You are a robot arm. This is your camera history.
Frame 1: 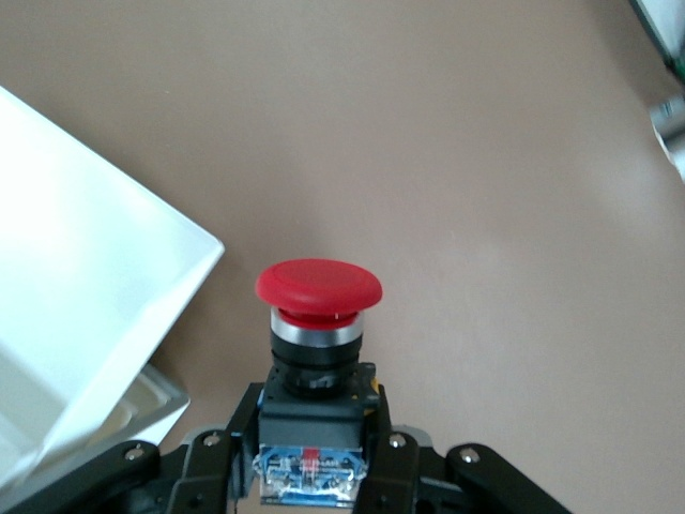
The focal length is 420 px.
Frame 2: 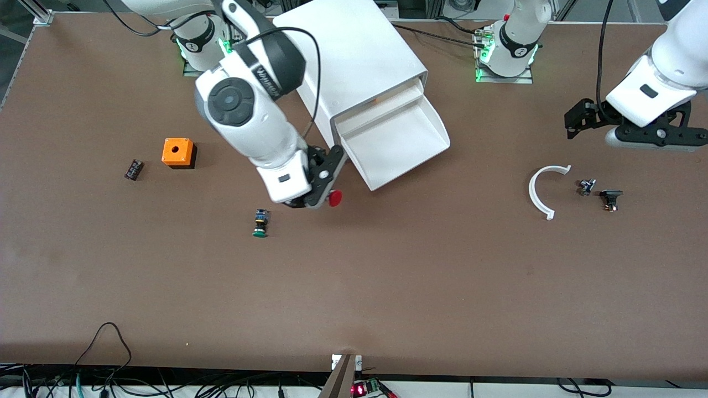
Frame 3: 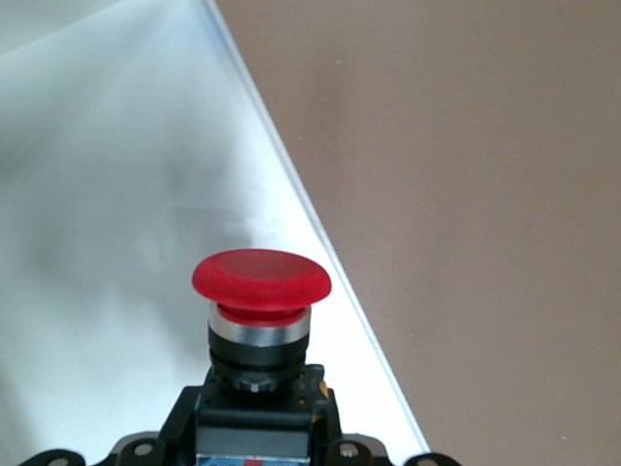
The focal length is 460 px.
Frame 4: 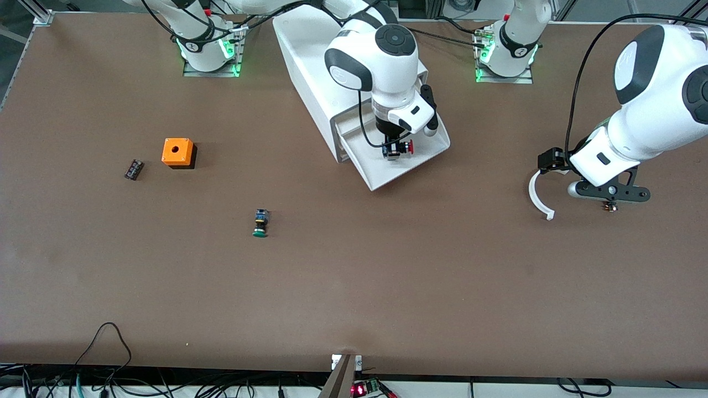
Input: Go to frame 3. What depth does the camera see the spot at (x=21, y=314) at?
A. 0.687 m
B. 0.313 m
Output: B
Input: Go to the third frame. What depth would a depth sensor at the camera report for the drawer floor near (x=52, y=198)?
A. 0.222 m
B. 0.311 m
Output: B
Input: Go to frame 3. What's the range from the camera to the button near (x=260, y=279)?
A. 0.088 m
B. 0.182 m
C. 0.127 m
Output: C
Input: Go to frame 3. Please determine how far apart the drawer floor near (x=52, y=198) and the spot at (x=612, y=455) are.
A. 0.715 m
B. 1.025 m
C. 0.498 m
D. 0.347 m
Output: C
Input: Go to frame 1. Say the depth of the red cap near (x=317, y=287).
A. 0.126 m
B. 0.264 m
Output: A
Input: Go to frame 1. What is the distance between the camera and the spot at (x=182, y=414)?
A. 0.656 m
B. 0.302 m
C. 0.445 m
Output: C
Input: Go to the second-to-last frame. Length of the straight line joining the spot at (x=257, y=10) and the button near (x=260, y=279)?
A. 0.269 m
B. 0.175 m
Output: A
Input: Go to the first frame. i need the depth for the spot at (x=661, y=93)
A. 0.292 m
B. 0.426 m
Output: B
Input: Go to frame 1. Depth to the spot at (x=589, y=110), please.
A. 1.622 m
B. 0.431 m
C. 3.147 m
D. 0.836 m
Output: B
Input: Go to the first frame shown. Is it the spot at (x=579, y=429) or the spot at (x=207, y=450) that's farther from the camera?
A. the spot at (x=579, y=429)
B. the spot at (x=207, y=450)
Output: A
